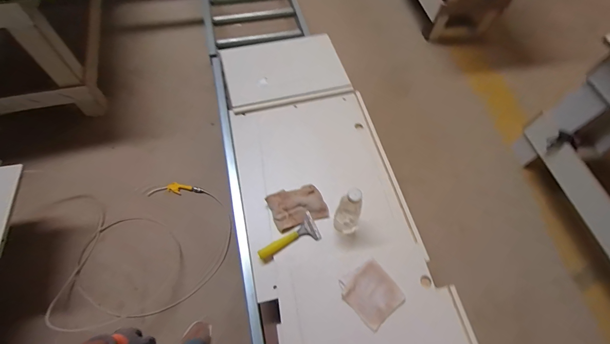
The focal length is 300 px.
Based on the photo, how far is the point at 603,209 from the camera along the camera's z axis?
5.135 feet

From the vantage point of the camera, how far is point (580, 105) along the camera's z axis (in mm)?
1430

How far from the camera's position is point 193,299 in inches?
52.27

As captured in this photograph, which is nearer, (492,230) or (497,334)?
(497,334)

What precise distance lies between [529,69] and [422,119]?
800 millimetres

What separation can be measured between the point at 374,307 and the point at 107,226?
1.29m

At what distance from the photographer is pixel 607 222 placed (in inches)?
61.09

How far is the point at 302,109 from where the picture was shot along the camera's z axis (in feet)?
4.15

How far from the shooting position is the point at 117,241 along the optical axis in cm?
142.6

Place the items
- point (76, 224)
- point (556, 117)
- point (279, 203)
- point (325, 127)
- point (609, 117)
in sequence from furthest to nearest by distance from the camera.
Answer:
point (609, 117) → point (556, 117) → point (76, 224) → point (325, 127) → point (279, 203)

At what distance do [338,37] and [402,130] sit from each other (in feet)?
2.65

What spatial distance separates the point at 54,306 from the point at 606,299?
8.766 feet

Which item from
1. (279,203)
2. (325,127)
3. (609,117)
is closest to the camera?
(279,203)

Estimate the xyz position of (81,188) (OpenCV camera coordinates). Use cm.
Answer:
(-106.1, 7.7, 140.7)

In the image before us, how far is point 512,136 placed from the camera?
1917 millimetres

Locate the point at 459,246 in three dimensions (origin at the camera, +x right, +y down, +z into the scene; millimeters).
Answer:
(998, 480, 1914)

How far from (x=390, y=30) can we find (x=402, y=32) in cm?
9.8

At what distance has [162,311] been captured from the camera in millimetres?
1291

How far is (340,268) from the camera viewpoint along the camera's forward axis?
3.014ft

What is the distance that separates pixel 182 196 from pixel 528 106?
221.9 cm

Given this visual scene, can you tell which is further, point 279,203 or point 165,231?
point 165,231

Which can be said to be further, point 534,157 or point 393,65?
point 393,65

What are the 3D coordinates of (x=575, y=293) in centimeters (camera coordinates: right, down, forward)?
(131.6, 59.0, 144.2)
